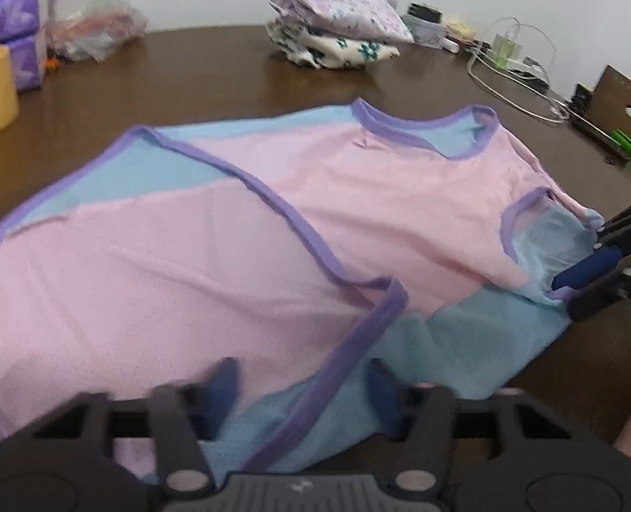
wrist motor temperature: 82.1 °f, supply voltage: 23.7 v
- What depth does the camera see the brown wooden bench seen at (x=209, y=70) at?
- 42.7 cm.
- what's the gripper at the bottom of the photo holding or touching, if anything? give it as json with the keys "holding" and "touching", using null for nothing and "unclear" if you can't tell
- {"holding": null, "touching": "unclear"}
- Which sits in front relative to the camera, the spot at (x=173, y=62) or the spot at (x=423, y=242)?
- The spot at (x=423, y=242).
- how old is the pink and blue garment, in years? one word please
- unknown
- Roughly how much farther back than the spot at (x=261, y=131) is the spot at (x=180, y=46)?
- 17.8 cm.
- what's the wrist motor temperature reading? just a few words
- 82.1 °f
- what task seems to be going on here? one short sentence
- it looks like a robot is folding or spreading out a piece of clothing.
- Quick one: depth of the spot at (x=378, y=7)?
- 48.1 cm.
